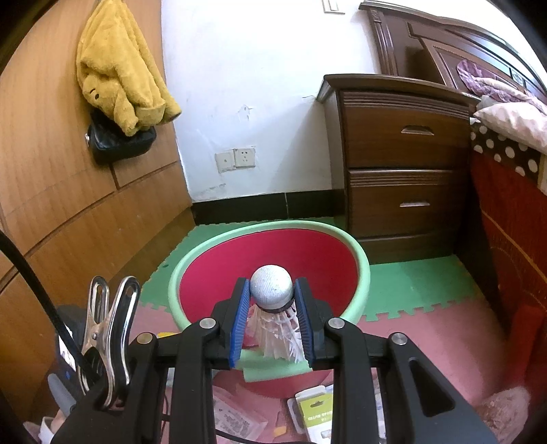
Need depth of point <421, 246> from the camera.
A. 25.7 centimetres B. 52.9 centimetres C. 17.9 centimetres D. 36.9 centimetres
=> B
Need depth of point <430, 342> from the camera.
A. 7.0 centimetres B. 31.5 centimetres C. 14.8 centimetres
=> B
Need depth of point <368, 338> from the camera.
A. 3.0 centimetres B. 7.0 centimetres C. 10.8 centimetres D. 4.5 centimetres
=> B
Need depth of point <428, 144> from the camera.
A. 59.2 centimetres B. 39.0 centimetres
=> B
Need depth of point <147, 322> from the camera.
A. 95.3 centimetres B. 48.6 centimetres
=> B
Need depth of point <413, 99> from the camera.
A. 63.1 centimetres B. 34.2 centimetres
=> B
